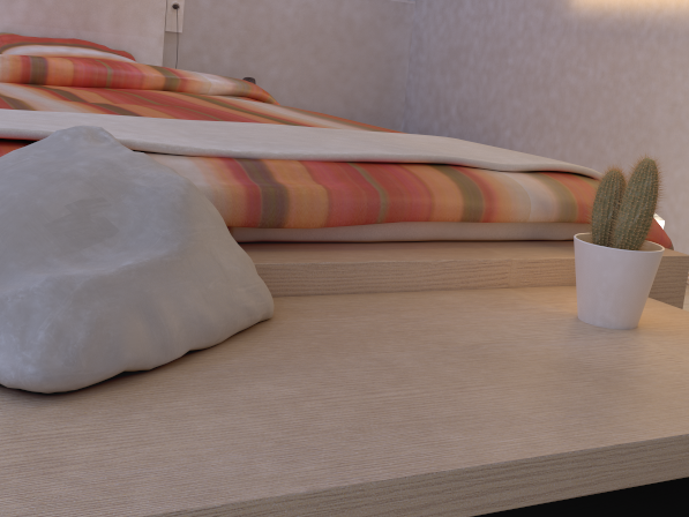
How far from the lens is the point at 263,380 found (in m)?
1.21

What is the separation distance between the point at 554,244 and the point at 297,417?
1034 mm

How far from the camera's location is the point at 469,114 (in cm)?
468

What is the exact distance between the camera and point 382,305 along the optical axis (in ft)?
5.28

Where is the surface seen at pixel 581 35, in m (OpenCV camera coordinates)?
(0.94, -0.89, 4.01)

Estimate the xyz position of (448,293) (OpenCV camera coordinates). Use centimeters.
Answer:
(18, 6, 173)

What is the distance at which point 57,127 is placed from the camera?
1720 mm

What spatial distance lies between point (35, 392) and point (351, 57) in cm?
404

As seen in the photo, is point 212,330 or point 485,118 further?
point 485,118

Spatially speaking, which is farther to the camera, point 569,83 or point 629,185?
point 569,83

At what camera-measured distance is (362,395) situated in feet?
3.90

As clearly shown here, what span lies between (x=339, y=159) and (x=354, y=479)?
0.97 meters

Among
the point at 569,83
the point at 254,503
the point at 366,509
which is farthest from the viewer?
the point at 569,83

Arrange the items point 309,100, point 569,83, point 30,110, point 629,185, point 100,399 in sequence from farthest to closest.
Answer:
1. point 309,100
2. point 569,83
3. point 30,110
4. point 629,185
5. point 100,399

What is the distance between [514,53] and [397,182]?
109 inches

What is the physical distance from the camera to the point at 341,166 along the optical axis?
1.82 metres

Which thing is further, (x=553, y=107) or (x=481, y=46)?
(x=481, y=46)

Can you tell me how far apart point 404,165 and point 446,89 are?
9.90ft

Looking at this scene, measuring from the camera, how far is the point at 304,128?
2.25m

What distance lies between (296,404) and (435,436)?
16 cm

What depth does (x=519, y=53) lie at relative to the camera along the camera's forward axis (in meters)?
4.35

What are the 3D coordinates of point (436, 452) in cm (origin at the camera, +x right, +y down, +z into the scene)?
(9, 20, 104)

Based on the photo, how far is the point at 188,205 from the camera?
137 cm
